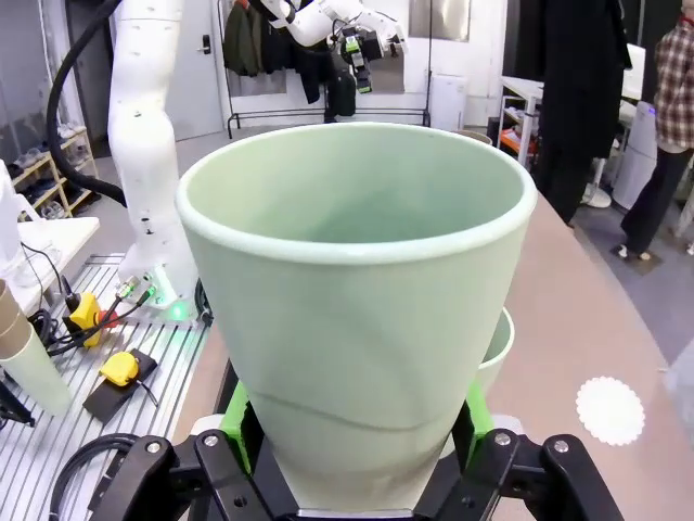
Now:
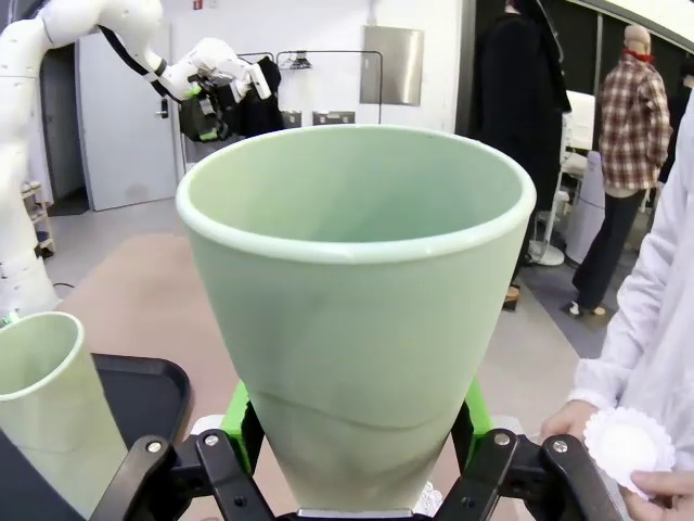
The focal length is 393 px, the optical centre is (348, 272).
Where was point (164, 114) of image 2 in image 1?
[206, 50]
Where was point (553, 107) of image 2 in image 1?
[617, 64]
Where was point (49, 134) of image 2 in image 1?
[81, 78]
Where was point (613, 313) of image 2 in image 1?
[658, 261]
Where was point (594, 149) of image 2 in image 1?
[644, 100]
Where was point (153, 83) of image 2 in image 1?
[281, 29]
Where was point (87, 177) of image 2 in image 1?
hidden
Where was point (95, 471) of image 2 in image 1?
hidden
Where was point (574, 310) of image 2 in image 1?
[622, 253]
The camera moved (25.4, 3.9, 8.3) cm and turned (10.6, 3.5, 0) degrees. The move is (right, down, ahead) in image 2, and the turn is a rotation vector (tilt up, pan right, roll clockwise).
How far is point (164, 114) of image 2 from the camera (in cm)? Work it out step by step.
Match in image 1: (206, 50)
Lens distortion: too large to triangulate
Depth by eye ≈ 348.3 cm
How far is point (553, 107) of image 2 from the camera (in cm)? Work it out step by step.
Match in image 1: (617, 64)
Lens distortion: too large to triangulate
Depth by eye ≈ 156.0 cm
